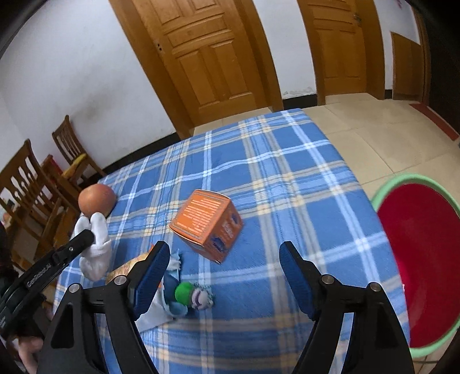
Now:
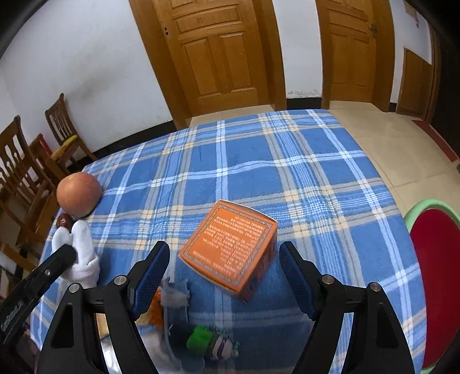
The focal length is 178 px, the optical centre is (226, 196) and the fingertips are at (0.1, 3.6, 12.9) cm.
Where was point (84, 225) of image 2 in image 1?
[100, 215]
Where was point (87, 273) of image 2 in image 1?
[103, 251]
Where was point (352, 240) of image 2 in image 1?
[308, 213]
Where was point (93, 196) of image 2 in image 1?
[109, 202]
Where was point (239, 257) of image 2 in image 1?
[204, 222]
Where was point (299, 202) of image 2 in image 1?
[263, 188]
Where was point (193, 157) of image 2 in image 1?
[186, 163]
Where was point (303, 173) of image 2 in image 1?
[268, 165]
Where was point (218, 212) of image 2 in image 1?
[194, 197]
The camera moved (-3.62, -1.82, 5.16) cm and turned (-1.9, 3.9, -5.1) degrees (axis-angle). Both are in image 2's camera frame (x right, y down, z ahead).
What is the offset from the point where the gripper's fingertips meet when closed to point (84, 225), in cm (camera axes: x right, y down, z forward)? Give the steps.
Same point in image 1: (100, 215)
Lens distortion: too large to triangulate
Estimated depth ~ 12.7 cm
Right of the camera ~ -13.5 cm
Down from the camera ~ 2.7 cm
From the fingertips = (right, down, depth) - fingertips = (-13.5, 2.7, 12.7) - (0.1, 3.6, 12.9) = (-13.6, -0.9, -0.2) cm
Would closing now pinch that exact spot? no
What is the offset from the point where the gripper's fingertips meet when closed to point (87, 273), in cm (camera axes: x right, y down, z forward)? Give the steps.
Same point in image 1: (103, 251)
Lens distortion: too large to triangulate
Estimated depth ~ 11.2 cm
Right of the camera ~ -12.4 cm
Down from the camera ~ 6.9 cm
From the fingertips = (right, down, depth) - fingertips = (-12.4, 6.9, 11.2) - (0.1, 3.6, 12.9) = (-12.5, 3.3, -1.7) cm
Would closing now pinch that exact spot? no
